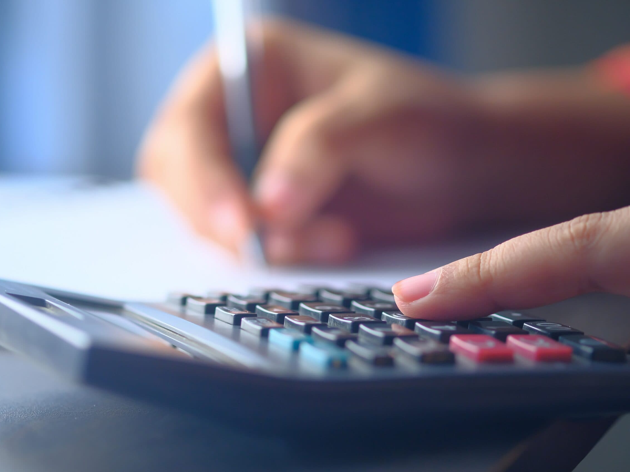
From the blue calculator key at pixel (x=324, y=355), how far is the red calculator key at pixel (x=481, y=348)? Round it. 0.04 meters.
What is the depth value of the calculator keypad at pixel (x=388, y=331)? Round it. 0.22 meters.
